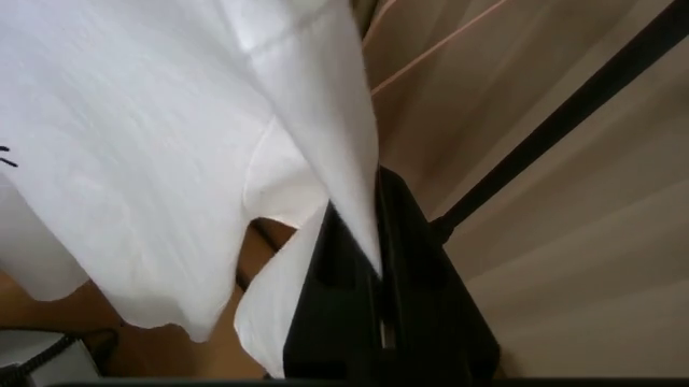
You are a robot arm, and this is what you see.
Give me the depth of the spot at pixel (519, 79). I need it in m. 0.641 metres
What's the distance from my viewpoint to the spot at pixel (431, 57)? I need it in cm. 75.4 centimetres
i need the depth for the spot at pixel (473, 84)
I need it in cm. 72.2 centimetres
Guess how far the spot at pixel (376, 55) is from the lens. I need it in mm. 868 millimetres
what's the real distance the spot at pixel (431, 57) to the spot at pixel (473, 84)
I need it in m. 0.110 metres
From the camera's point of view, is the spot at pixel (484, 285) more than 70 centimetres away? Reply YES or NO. YES
